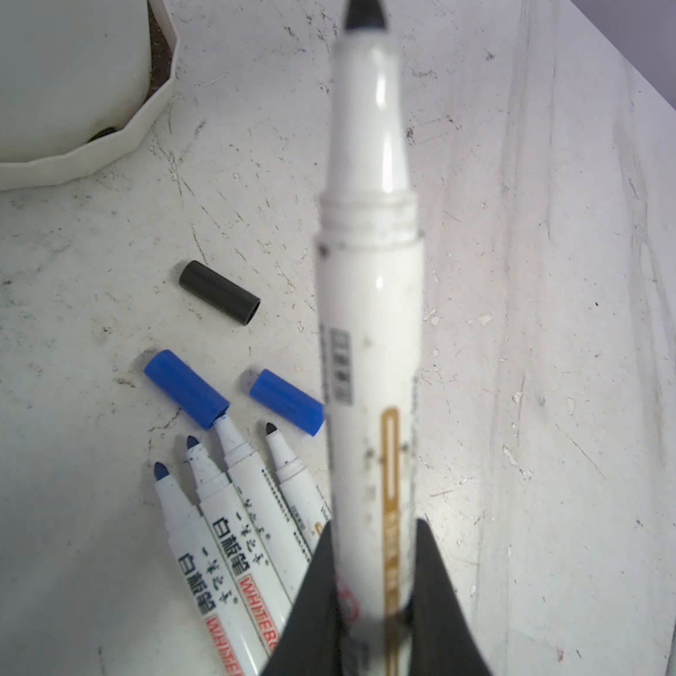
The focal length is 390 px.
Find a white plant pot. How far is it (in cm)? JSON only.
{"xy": [10, 98], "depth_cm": 13.7}
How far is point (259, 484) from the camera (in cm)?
15.7
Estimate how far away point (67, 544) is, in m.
0.14
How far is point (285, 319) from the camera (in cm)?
19.5
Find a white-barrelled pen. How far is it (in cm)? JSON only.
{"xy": [370, 315], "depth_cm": 4.4}
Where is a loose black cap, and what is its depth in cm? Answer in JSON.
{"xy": [220, 293], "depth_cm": 17.7}
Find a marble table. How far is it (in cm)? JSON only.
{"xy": [555, 280], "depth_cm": 27.5}
